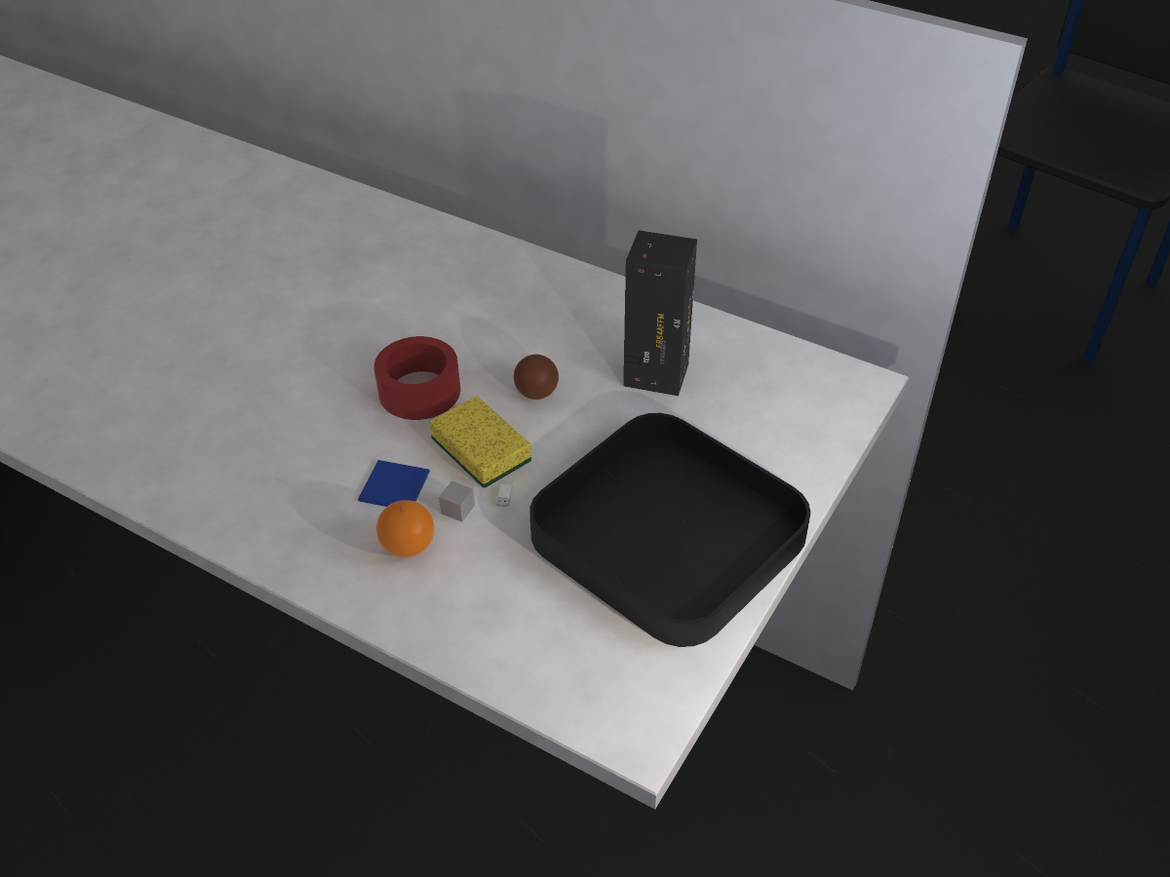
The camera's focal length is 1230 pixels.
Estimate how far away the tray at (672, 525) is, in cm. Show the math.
Physical size ≈ 26.5 cm
Opposite edges: (581, 459), (762, 590)
Size in the image = √((762 − 581)² + (590 − 459)²) = 223 px
Distance = focal length × physical size ÷ size in the image = 1230 × 26.5 ÷ 223 = 146.2 cm
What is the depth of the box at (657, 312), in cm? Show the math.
Physical size ≈ 8.0 cm
Opposite edges: (625, 310), (691, 315)
Size in the image = √((691 − 625)² + (315 − 310)²) = 66 px
Distance = focal length × physical size ÷ size in the image = 1230 × 8.0 ÷ 66 = 149.1 cm
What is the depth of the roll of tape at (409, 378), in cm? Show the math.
Physical size ≈ 10.1 cm
Opposite edges: (376, 384), (458, 371)
Size in the image = √((458 − 376)² + (384 − 371)²) = 83 px
Distance = focal length × physical size ÷ size in the image = 1230 × 10.1 ÷ 83 = 149.7 cm
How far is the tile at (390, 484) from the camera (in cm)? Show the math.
Physical size ≈ 6.5 cm
Opposite edges: (367, 480), (420, 490)
Size in the image = √((420 − 367)² + (490 − 480)²) = 54 px
Distance = focal length × physical size ÷ size in the image = 1230 × 6.5 ÷ 54 = 148.1 cm
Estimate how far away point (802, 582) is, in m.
2.147
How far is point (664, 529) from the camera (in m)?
1.391
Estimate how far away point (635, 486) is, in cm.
143.8
